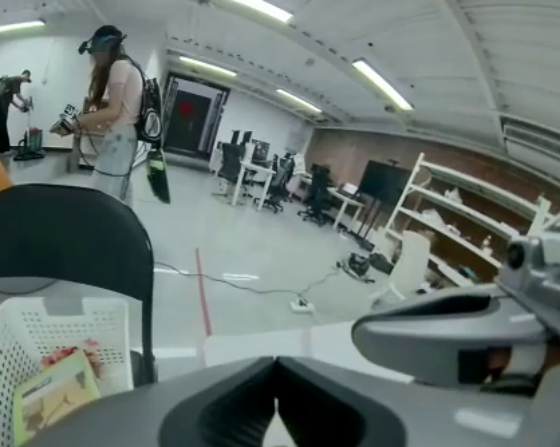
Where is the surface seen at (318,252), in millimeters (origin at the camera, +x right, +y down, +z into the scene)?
(530, 391, 2742)

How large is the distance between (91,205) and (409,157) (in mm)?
4885

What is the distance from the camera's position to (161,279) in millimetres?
1210

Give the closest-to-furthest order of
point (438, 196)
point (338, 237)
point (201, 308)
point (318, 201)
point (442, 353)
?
point (442, 353) → point (201, 308) → point (438, 196) → point (338, 237) → point (318, 201)

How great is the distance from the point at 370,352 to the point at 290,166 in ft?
12.24

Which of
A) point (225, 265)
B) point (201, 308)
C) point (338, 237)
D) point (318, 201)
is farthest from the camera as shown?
point (318, 201)

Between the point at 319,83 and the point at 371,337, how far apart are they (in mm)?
5064

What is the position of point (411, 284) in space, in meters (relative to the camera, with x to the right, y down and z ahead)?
(0.889, 0.381, 1.180)

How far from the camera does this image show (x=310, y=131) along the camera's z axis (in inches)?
238.40

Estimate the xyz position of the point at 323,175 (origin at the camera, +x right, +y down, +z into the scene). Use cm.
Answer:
(94.1, -104.4, 437.6)

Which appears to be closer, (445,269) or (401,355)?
(401,355)

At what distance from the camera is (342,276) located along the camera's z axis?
2.27 meters

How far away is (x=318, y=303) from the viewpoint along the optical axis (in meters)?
1.58

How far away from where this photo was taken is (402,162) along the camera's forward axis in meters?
3.97

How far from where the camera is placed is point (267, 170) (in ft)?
11.04

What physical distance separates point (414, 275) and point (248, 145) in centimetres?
293.3

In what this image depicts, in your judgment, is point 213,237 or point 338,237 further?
point 338,237

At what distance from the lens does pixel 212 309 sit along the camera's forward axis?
1.13 meters

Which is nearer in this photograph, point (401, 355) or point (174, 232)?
point (401, 355)

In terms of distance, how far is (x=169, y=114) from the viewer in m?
5.03

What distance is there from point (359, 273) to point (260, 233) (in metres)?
1.37

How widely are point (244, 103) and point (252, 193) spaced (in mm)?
2659

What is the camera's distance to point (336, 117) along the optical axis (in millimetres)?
5198
